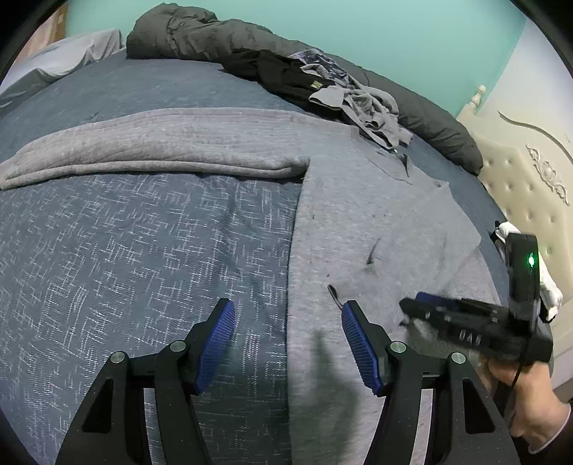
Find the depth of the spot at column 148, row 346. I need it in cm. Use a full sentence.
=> Looking through the camera, the spot at column 148, row 346 is about 11.2 cm away.
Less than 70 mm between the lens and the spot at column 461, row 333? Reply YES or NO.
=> NO.
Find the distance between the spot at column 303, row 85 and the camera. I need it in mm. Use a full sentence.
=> From the viewpoint of this photo, the spot at column 303, row 85 is 451 mm away.
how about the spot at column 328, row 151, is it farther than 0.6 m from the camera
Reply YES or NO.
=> NO.
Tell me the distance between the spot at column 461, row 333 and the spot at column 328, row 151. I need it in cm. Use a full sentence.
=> The 3D distance between the spot at column 461, row 333 and the spot at column 328, row 151 comes to 30.6 cm.
